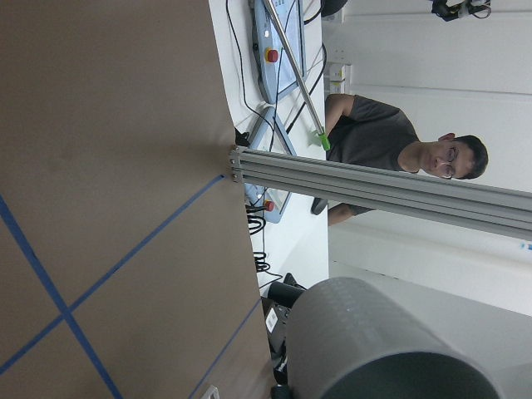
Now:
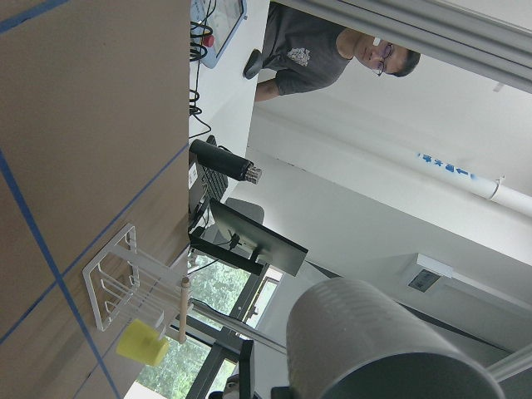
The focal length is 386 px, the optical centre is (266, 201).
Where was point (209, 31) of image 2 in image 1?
[268, 199]
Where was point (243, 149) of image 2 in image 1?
[325, 273]
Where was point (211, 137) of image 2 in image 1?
[288, 275]
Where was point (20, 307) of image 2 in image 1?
out of view
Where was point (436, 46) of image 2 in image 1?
[449, 217]
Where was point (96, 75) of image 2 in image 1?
[170, 282]
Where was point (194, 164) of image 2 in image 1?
[271, 310]
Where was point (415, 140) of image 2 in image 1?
hidden
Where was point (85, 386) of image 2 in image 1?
out of view
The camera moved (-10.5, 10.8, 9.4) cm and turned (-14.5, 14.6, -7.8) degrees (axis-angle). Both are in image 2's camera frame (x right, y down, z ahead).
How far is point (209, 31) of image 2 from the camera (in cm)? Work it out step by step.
In image 1: (268, 199)
Lens distortion: small
Corrected for the turn = (268, 199) rotated by (14.5, -14.6, 7.8) degrees = (173, 90)
Shift in y = 90 − 31 = 59 px
Pixels from centre = 90 − 201 = -111 px
Depth = (focal length × move down − pixels from centre × move ahead) ÷ shift = (386 × 10.8 − (-111) × 9.4) ÷ 59 = (4168.8 − (-1043.4)) ÷ 59 = 5212.2 ÷ 59 = 88.3 cm
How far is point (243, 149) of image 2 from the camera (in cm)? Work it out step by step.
In image 1: (325, 273)
Lens distortion: small
Corrected for the turn = (325, 273) rotated by (14.5, -14.6, 7.8) degrees = (222, 175)
Shift in y = 175 − 149 = 26 px
Pixels from centre = 175 − 201 = -26 px
Depth = (focal length × move down − pixels from centre × move ahead) ÷ shift = (386 × 10.8 − (-26) × 9.4) ÷ 26 = (4168.8 − (-244.4)) ÷ 26 = 4413.2 ÷ 26 = 169.7 cm
